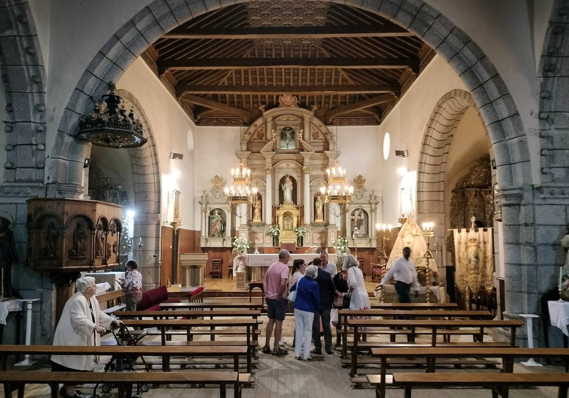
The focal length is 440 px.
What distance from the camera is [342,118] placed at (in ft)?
59.2

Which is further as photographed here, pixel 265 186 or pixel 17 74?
pixel 265 186

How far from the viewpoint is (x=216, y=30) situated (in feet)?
35.7

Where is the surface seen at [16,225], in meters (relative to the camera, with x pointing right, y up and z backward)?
(-3.74, -0.37, -6.11)

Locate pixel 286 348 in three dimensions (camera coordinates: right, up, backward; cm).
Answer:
(3, -227, -666)

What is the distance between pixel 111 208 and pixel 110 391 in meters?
2.54

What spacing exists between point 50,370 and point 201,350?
292 cm

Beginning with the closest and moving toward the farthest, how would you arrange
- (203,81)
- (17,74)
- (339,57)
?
(17,74), (339,57), (203,81)

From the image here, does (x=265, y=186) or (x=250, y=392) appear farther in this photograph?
(x=265, y=186)

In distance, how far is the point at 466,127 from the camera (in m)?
11.2

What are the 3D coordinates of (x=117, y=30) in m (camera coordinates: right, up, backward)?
(-2.50, 2.53, -6.55)

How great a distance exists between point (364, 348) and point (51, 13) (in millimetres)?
6497

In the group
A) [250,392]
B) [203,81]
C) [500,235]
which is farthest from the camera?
[203,81]

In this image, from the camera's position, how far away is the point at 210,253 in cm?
1714

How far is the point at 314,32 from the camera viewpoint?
425 inches

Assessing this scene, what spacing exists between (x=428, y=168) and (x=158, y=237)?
741 cm

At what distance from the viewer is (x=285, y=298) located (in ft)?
20.6

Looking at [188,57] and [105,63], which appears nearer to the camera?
[105,63]

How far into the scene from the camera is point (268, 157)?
57.5ft

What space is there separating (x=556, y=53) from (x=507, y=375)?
504cm

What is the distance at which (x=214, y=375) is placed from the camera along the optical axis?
3.46 metres

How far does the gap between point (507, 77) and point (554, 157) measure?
1.37m

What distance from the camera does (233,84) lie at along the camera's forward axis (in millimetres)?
15773
